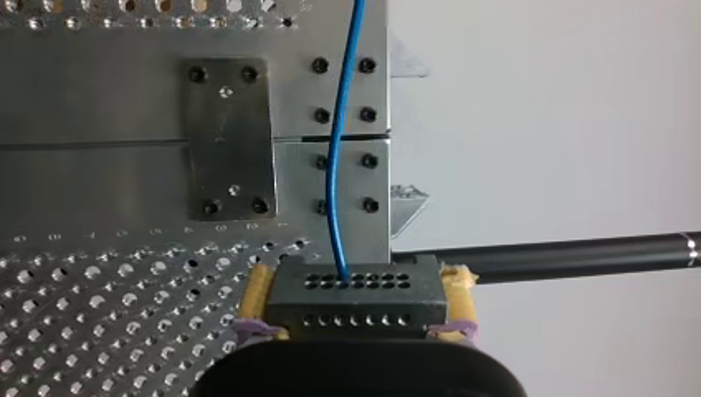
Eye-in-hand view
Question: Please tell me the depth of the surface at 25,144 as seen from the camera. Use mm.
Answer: 295 millimeters

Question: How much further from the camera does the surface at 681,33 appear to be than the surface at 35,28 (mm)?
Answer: 89 millimeters

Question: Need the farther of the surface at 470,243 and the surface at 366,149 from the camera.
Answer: the surface at 470,243

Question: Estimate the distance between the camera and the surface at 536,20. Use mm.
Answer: 352 millimeters

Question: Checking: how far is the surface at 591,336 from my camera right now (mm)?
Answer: 418 millimeters

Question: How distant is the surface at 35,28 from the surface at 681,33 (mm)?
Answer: 436 millimeters

